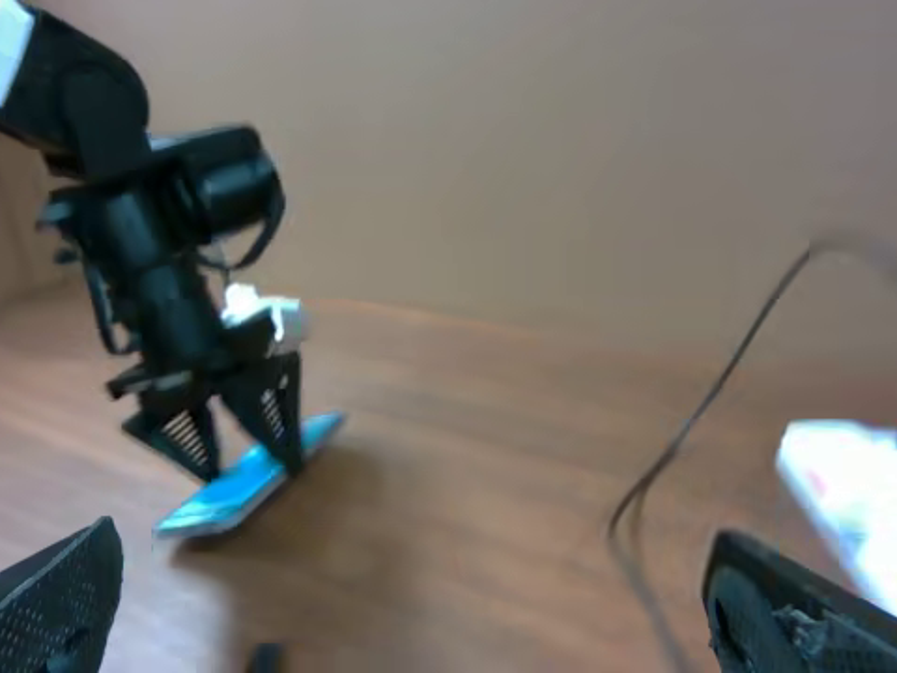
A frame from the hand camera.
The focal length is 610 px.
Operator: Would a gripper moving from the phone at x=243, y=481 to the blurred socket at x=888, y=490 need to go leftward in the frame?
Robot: no
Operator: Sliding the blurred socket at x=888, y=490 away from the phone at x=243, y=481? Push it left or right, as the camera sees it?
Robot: right
